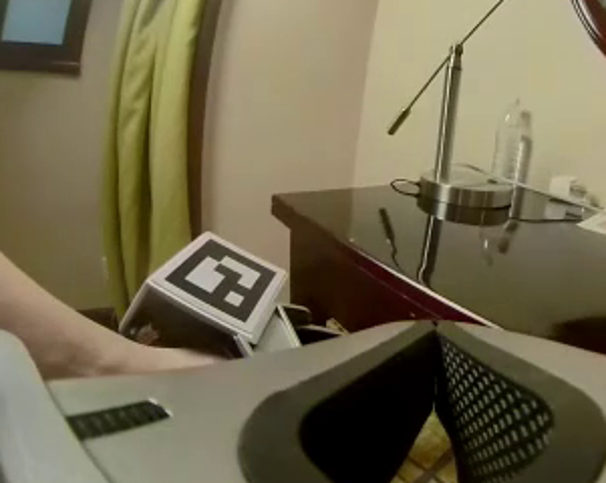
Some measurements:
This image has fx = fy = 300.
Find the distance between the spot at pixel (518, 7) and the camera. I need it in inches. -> 19.6
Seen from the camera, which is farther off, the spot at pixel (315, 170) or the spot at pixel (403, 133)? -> spot at pixel (315, 170)
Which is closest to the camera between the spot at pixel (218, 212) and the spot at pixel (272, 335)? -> spot at pixel (272, 335)
